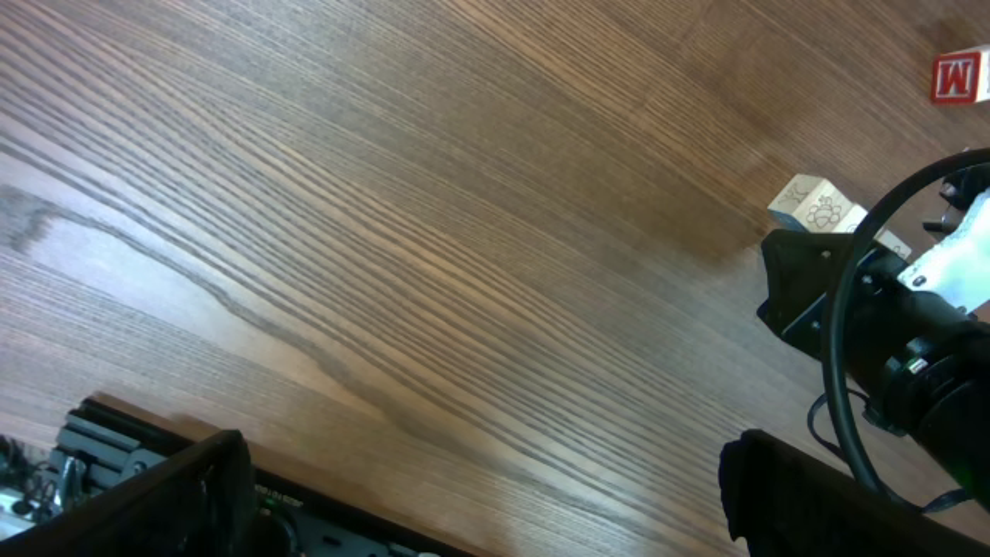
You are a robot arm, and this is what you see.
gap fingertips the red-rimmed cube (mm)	400
